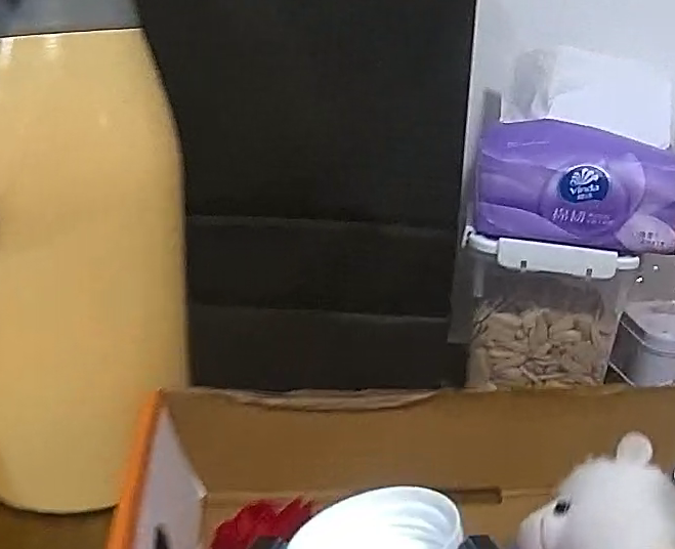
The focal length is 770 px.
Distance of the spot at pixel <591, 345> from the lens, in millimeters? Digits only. 498
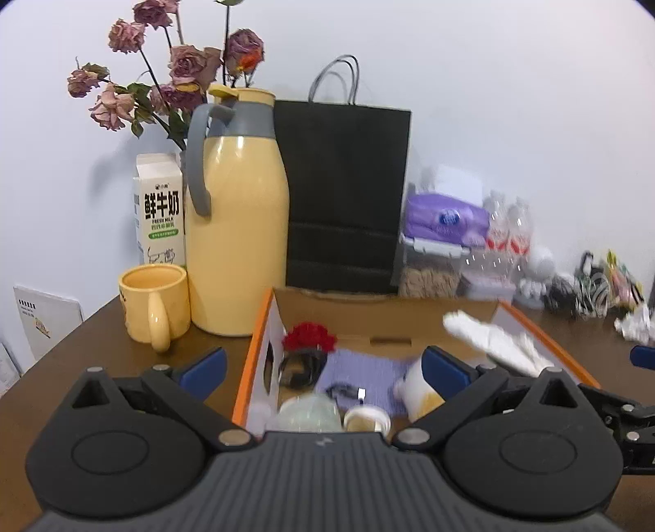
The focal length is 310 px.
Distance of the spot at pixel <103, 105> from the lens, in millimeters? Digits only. 297
